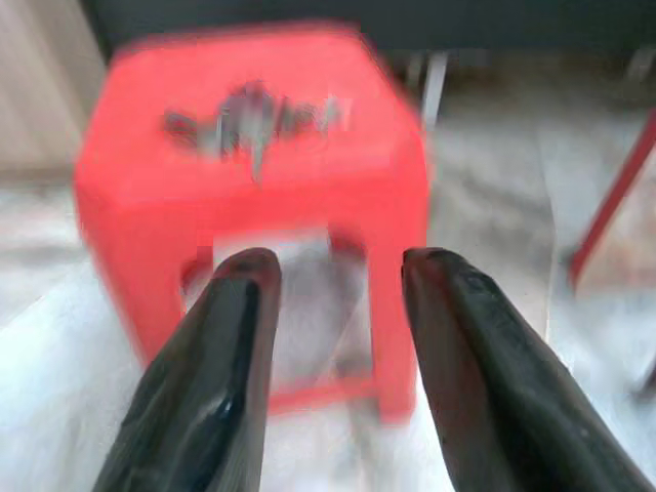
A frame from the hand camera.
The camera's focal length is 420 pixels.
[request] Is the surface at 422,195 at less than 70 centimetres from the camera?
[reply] Yes.
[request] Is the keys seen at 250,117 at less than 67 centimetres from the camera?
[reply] Yes.
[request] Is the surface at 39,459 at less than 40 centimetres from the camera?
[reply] No.
